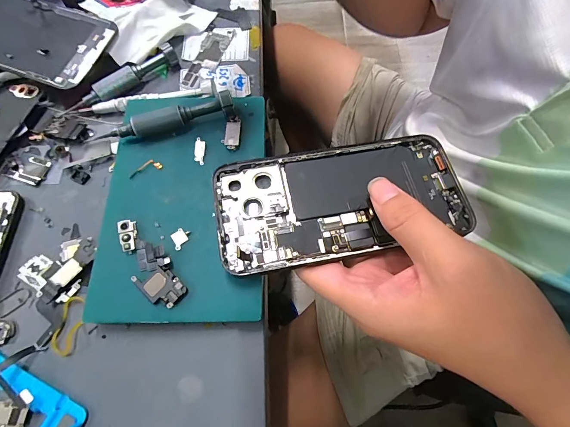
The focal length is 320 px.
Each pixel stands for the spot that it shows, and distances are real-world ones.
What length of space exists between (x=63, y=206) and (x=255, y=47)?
0.674 feet

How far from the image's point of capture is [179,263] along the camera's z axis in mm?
199

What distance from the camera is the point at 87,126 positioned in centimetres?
25.6

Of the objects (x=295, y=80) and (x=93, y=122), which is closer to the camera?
(x=93, y=122)

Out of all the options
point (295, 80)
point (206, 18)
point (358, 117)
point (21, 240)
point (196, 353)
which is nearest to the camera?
point (196, 353)

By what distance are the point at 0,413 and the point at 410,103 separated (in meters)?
0.581

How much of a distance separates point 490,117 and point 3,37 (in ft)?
1.320

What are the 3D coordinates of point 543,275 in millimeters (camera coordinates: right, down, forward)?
(168, 40, 206)

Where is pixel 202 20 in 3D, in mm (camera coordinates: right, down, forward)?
(-78, -181, 297)

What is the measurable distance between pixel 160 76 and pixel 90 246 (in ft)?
0.513

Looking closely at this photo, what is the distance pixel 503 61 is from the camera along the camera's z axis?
0.227 metres

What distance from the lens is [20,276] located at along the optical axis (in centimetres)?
21.1

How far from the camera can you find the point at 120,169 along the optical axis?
22.8cm

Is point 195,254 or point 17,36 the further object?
point 17,36

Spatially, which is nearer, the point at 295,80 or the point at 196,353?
the point at 196,353

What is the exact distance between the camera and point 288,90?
2.215 ft

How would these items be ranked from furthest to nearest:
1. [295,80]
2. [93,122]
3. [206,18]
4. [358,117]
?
1. [295,80]
2. [358,117]
3. [206,18]
4. [93,122]

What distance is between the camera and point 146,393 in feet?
0.616

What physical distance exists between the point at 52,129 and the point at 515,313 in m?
0.328

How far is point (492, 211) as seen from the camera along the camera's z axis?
24.4cm

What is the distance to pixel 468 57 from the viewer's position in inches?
10.78

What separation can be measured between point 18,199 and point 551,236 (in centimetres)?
36.5

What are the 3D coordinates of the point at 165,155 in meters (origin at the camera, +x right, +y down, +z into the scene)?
(-0.087, -0.042, 0.228)
